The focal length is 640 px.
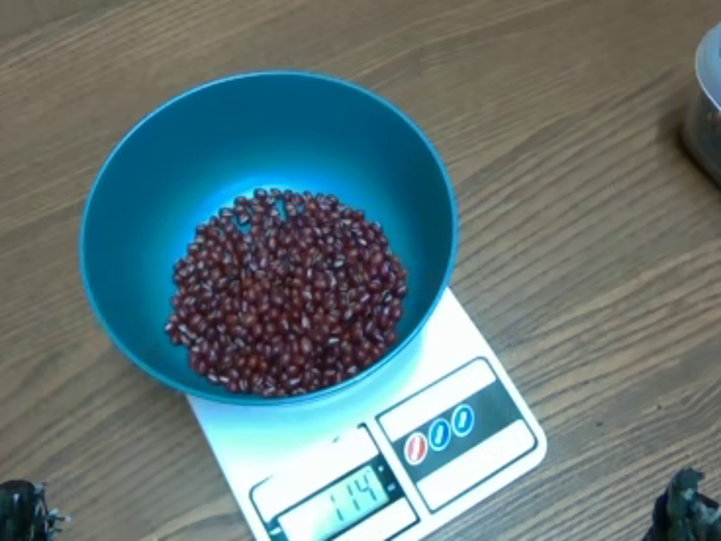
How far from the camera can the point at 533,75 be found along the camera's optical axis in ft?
1.490

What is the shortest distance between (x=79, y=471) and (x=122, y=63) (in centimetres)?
28.6

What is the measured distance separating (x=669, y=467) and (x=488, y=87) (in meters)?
0.270

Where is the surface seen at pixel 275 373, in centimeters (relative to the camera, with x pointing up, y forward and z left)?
(-4.9, 30.0, 4.0)

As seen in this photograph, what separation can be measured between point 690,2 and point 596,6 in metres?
0.072

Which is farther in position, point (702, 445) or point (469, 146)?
point (469, 146)

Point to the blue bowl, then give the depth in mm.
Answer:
[269,234], 344 mm

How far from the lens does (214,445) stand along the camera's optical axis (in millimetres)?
319

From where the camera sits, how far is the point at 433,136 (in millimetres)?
430

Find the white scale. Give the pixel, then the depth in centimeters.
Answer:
[465, 432], 32.5 centimeters

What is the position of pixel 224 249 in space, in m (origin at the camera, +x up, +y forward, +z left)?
(0.011, 0.340, 0.073)

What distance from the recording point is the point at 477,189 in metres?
0.411

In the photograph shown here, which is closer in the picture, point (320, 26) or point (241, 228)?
point (241, 228)

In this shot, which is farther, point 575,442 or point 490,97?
point 490,97

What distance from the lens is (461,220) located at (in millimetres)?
401

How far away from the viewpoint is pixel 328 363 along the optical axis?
0.989 ft

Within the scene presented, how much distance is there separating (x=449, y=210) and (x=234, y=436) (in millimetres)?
155

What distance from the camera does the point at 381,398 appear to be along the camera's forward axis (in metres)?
0.328

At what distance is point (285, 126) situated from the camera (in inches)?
13.40
